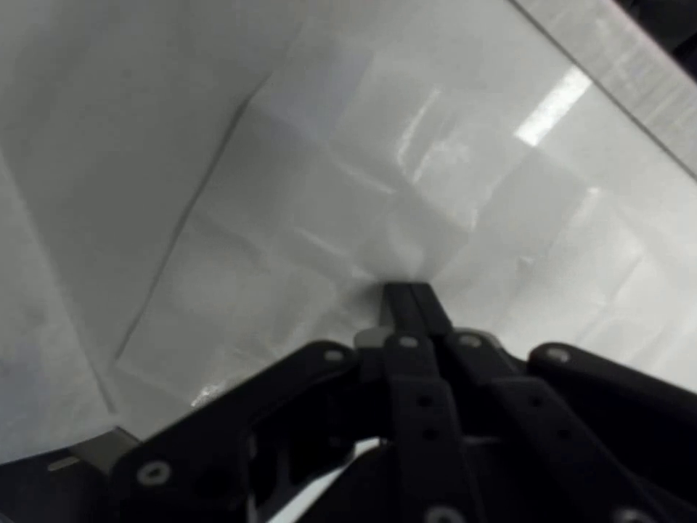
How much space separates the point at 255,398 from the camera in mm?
104

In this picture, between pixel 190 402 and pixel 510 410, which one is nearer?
pixel 510 410

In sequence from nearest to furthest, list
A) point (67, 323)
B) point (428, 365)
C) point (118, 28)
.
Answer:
1. point (428, 365)
2. point (118, 28)
3. point (67, 323)

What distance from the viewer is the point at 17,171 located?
0.502ft

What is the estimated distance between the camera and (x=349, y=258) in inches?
6.60

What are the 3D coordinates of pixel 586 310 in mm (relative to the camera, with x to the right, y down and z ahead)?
(76, 16, 178)

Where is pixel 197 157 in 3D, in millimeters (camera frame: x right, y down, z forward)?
(-45, -31, 156)

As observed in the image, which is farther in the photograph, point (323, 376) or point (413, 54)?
point (413, 54)

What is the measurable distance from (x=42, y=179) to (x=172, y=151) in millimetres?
41

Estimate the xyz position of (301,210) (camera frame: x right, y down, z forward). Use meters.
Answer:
(-0.015, -0.016, 0.162)

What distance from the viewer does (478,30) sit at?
154 mm

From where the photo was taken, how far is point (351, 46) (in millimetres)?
152

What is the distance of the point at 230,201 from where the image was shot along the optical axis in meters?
0.160

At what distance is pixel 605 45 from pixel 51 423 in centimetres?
20.9

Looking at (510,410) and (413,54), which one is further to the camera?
(413,54)

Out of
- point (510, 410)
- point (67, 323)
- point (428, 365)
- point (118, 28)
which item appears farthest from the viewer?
point (67, 323)

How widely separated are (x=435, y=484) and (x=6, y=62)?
0.157m

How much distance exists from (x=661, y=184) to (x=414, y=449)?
0.429 feet

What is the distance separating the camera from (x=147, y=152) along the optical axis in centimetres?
15.5

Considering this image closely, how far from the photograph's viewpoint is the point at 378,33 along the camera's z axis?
15.2cm

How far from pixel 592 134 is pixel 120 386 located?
0.552ft

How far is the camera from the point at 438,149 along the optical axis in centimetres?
16.1
